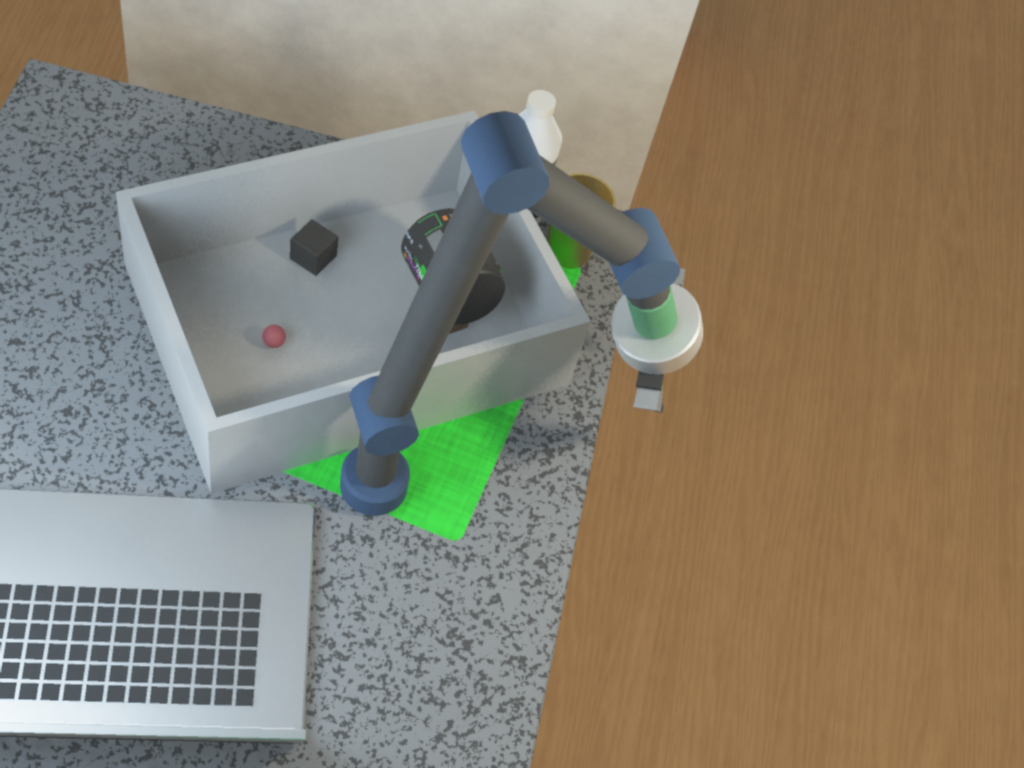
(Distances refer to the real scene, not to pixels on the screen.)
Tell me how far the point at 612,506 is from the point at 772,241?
0.650 meters

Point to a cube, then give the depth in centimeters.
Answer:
(313, 247), 156.6 centimeters

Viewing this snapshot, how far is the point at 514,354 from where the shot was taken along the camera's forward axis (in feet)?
4.783

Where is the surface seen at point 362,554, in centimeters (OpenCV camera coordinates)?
(-14.7, 16.8, 142.2)

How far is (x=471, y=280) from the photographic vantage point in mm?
1168

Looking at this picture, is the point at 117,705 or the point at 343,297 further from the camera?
the point at 343,297

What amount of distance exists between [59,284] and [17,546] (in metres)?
0.316

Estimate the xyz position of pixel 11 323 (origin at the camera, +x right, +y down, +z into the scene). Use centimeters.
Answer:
(-52.1, -6.3, 150.5)

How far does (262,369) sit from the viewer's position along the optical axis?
1.516m

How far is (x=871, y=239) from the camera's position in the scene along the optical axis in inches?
104.43

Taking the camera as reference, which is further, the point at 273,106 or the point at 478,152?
the point at 273,106

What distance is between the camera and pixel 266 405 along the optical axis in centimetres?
135.8

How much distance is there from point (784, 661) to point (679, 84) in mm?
1182

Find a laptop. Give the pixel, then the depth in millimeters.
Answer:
[154,617], 1341 millimeters

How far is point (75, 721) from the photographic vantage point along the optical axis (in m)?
1.279

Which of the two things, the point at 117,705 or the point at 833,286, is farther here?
the point at 833,286

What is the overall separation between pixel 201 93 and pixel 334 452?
0.876 m

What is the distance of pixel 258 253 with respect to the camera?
1597mm

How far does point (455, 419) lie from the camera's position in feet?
4.989
